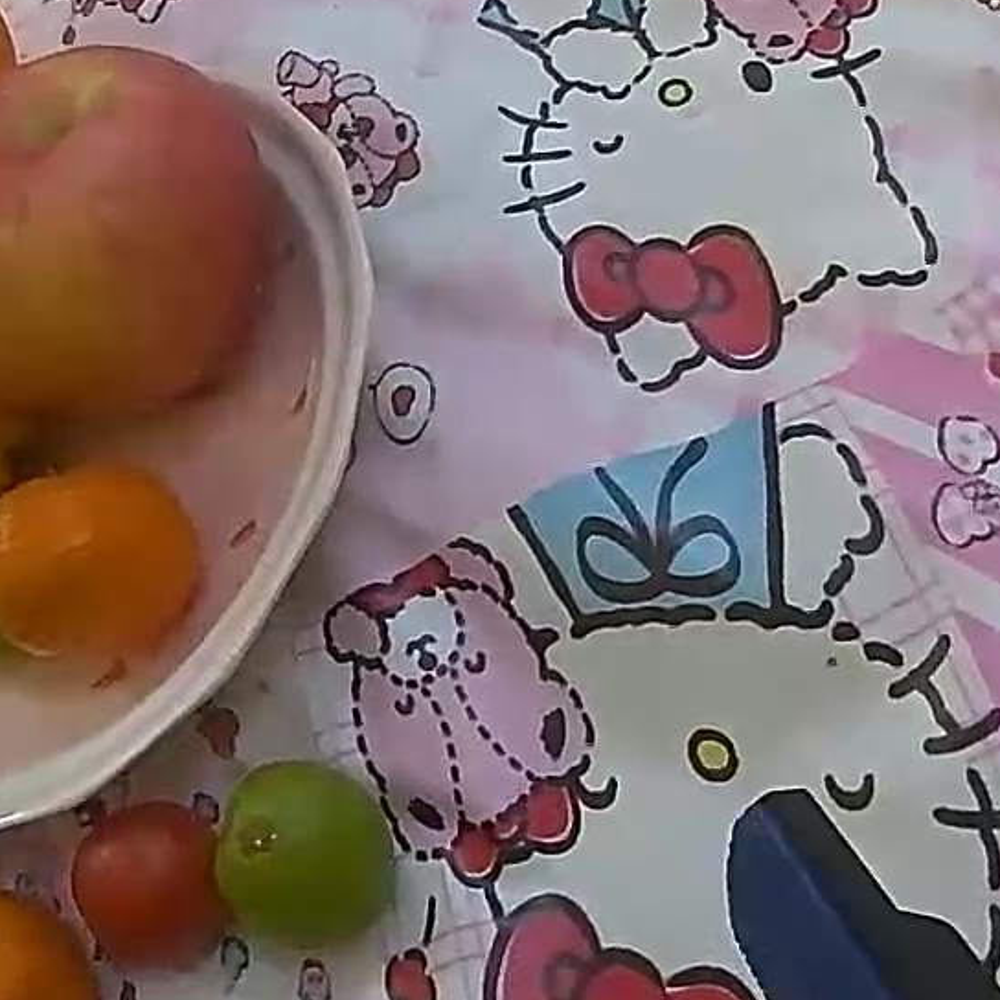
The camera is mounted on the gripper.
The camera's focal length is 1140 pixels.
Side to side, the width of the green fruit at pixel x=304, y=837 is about 3.1 cm.
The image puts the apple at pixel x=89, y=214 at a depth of 20.6 cm.
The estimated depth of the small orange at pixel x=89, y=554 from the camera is 21.7 cm.
